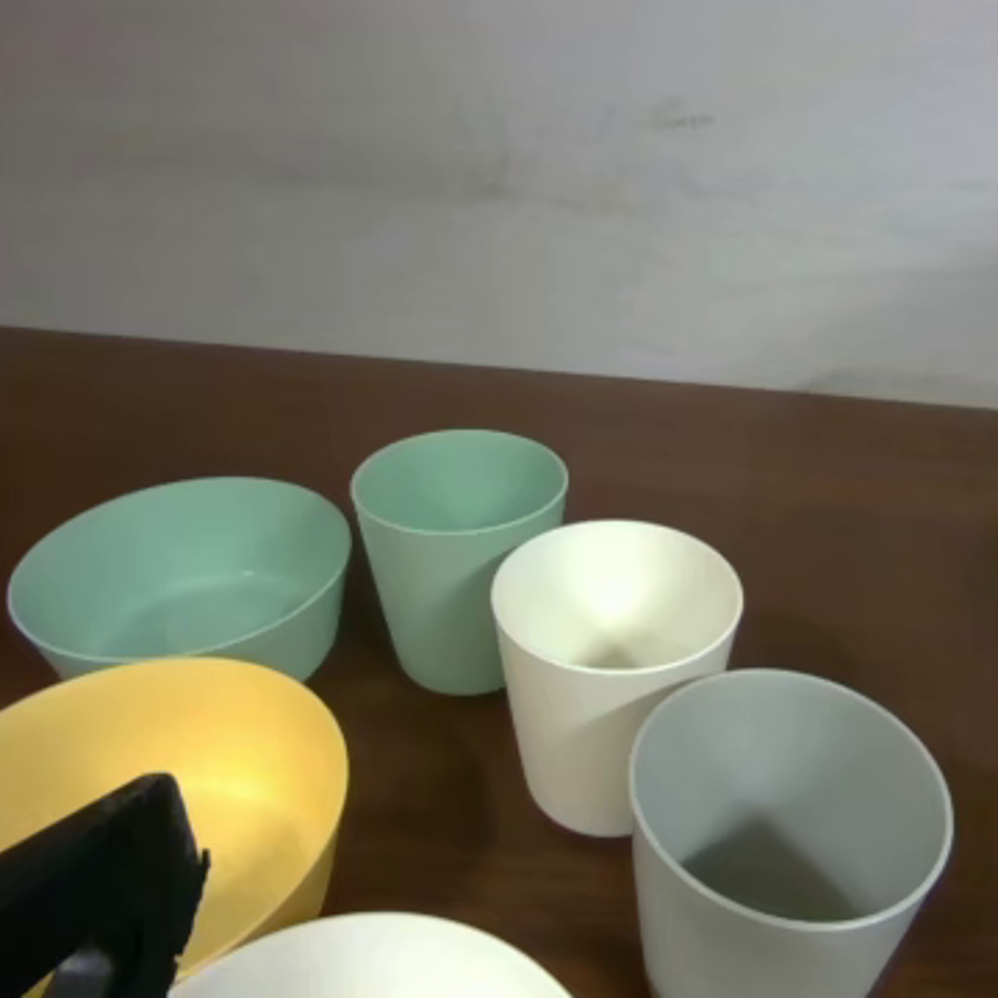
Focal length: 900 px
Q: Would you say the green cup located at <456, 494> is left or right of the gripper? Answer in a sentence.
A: To grasp the green cup located at <456, 494>, the jaws have to slide left.
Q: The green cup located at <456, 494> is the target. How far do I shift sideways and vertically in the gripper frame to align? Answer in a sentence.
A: The sideways and vertical offset from the gripper's axis to the green cup located at <456, 494> is 2.9 inches to the left and 3.5 inches down.
